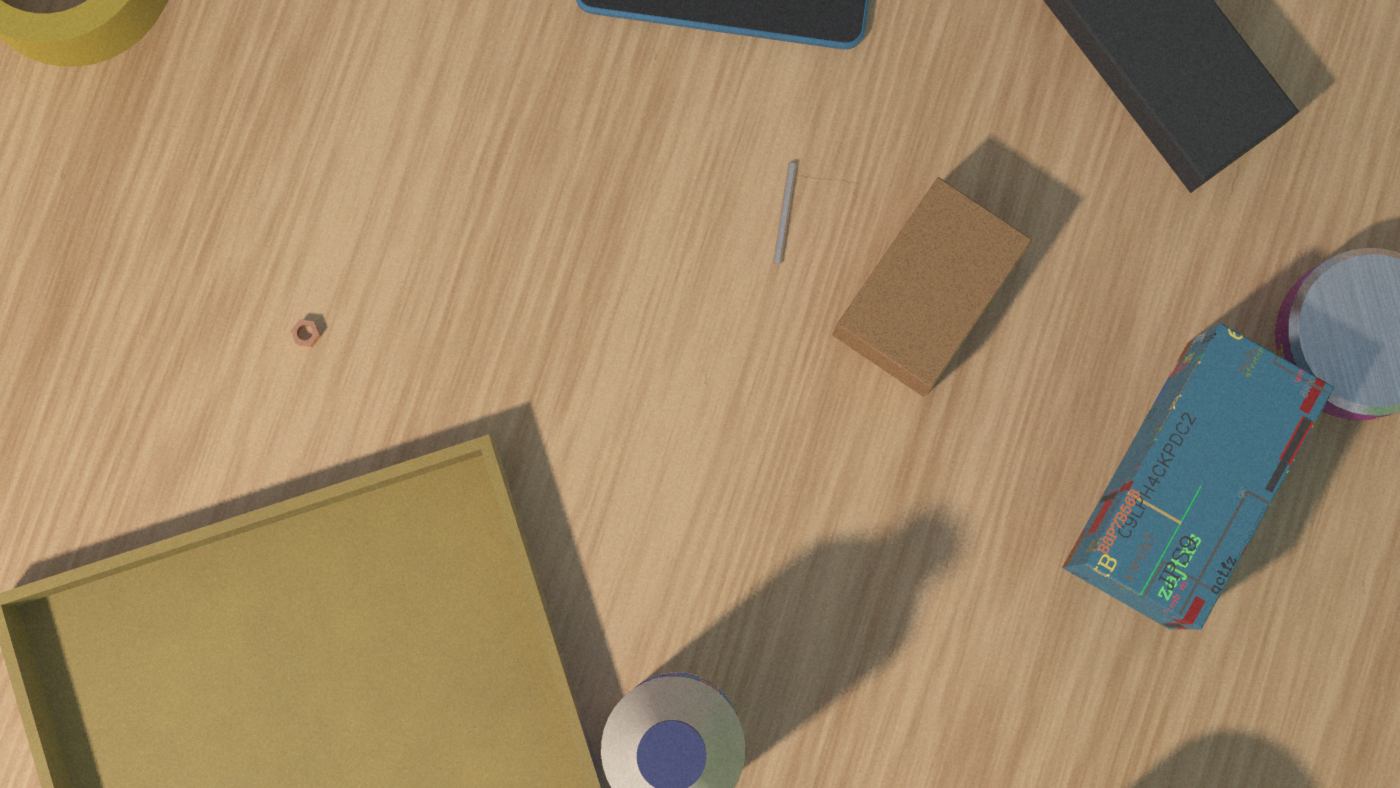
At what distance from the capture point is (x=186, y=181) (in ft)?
3.733

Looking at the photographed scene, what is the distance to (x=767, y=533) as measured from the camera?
1.118 meters

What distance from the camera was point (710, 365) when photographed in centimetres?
112.7

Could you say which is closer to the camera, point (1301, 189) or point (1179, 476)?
point (1179, 476)

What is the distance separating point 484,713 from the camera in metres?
1.105

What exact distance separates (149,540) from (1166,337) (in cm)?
53.3

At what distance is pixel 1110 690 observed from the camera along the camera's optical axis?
1109 mm

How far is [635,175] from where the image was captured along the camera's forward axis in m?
1.138

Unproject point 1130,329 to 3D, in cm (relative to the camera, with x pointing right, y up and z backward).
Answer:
(22.2, 3.3, -112.9)

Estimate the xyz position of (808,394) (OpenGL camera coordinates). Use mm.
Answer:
(56, 0, -1125)

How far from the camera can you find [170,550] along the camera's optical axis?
1088mm

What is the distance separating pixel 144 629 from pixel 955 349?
434 millimetres

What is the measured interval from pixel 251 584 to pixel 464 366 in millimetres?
155

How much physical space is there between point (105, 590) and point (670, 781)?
347 millimetres

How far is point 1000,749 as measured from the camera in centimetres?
110.6

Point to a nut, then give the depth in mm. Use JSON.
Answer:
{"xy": [299, 327], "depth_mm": 1124}

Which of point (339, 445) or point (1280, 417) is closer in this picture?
point (1280, 417)
